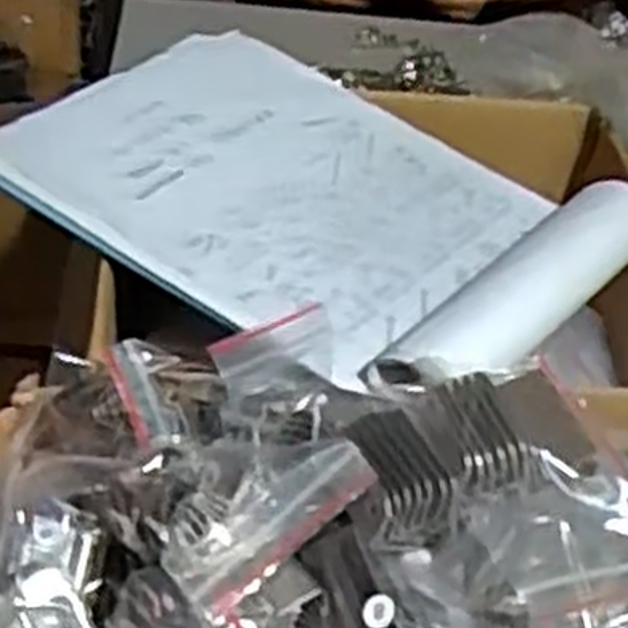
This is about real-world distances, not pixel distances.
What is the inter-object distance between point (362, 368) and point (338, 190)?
0.471 feet

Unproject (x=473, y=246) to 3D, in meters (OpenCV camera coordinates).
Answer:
(0.082, -0.035, 0.614)

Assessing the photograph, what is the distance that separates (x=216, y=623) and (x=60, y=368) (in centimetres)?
18.8

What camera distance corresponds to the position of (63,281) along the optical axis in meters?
1.190

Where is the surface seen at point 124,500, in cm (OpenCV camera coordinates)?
(-7.0, 6.8, 44.8)

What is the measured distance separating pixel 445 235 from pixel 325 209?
64mm

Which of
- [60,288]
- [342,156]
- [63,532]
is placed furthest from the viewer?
[60,288]

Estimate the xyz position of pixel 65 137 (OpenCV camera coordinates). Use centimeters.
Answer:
(-13.7, -9.8, 64.9)

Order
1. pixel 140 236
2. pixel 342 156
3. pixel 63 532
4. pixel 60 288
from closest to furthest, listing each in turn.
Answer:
pixel 63 532 < pixel 140 236 < pixel 342 156 < pixel 60 288

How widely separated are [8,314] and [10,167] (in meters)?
0.625

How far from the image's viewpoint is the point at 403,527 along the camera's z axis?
1.274 ft

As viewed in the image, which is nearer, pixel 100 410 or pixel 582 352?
pixel 100 410

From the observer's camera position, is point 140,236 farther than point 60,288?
No

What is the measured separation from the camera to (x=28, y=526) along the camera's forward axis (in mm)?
466

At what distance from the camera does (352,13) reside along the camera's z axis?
1.057m

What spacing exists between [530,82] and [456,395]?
0.398 m

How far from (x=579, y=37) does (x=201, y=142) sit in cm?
29.5

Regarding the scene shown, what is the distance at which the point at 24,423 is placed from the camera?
525 mm

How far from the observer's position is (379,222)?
624mm

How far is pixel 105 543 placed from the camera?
461 mm

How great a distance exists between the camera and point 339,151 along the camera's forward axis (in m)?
0.672

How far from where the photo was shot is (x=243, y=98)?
0.704m

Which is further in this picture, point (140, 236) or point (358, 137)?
point (358, 137)
